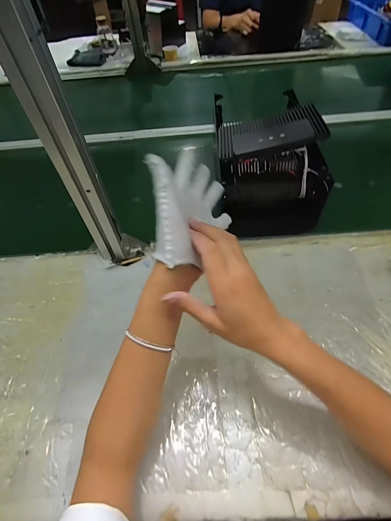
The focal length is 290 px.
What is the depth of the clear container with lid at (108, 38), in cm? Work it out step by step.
Edges: (96, 16), (113, 55)
Actual size ~ 16.7 cm
Size in the image = sqrt((113 - 96)**2 + (55 - 16)**2) = 43 px
Distance from the camera = focal length * actual size / size in the image = 290 * 16.7 / 43 = 112.6 cm
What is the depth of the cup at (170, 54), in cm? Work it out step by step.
Edges: (170, 45), (170, 61)
Actual size ~ 6.2 cm
Size in the image = 61 - 45 = 16 px
Distance from the camera = focal length * actual size / size in the image = 290 * 6.2 / 16 = 112.4 cm
